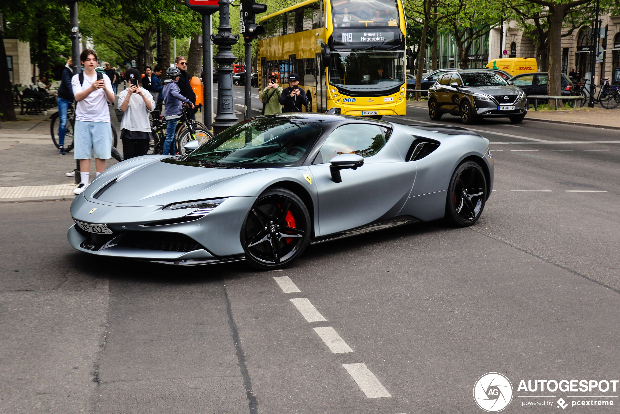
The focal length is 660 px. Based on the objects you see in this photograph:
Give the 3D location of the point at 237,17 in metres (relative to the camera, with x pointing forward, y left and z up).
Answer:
(69.62, 7.67, 19.87)

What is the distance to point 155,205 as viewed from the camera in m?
4.89

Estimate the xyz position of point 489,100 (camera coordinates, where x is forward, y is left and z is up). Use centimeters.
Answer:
(2062, -559, 333)

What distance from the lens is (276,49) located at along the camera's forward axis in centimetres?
2612

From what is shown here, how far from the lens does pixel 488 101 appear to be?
67.7 feet

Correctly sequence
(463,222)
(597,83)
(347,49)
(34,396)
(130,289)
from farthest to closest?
(597,83), (347,49), (463,222), (130,289), (34,396)

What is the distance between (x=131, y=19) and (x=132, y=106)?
1562 cm

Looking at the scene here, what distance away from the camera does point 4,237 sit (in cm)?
642

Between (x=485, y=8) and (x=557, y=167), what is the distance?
26.5m

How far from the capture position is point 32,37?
3319 centimetres

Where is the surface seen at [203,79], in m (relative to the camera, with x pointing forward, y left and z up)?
(14.65, 2.35, 2.82)

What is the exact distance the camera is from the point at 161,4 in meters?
21.3

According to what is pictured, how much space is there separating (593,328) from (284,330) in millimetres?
1933

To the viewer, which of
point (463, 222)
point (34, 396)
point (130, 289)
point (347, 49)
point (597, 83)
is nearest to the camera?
point (34, 396)

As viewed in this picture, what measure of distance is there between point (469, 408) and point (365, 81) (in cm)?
1765

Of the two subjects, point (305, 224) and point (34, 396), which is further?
point (305, 224)

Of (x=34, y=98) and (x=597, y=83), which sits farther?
(x=597, y=83)

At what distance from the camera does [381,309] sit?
4.47 metres

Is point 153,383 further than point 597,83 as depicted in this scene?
No

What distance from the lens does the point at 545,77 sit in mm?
30578

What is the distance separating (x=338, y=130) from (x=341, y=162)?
60 centimetres

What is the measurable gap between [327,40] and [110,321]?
16366 mm

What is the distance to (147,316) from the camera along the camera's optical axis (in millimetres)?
4277
